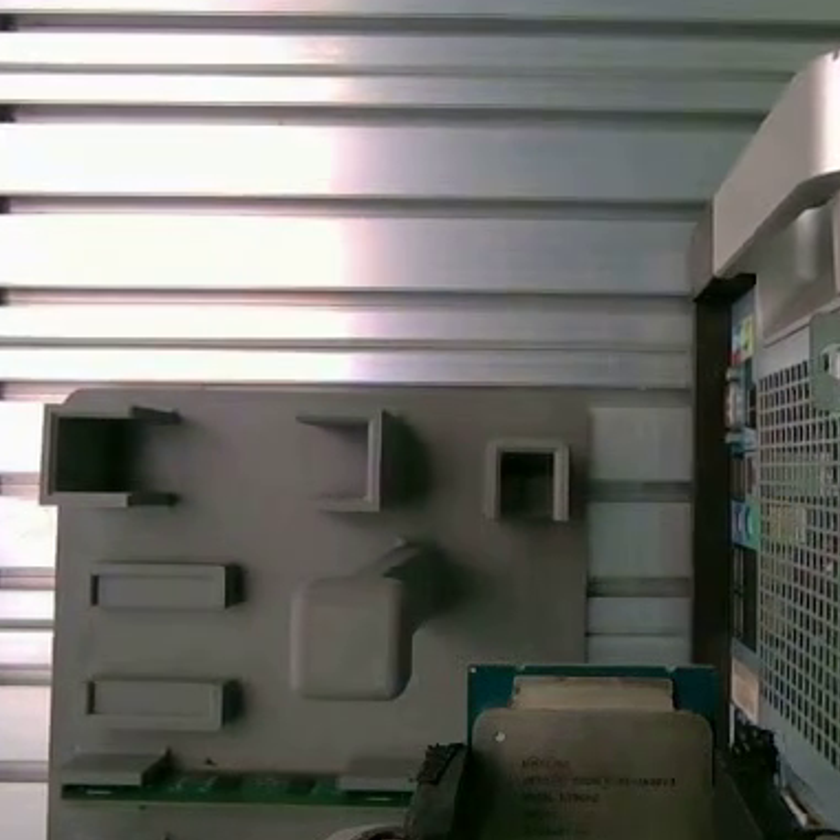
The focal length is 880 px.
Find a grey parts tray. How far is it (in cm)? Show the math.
Location: (289, 567)
Edges: (56, 644), (583, 644)
Apparent span = 583 - 56 = 527 px
Physical span ~ 21.6 cm
Distance = focal length * physical span / apparent span = 880 * 21.6 / 527 = 36.1 cm
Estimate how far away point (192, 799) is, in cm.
33.3
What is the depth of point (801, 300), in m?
0.265
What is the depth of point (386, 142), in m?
0.371
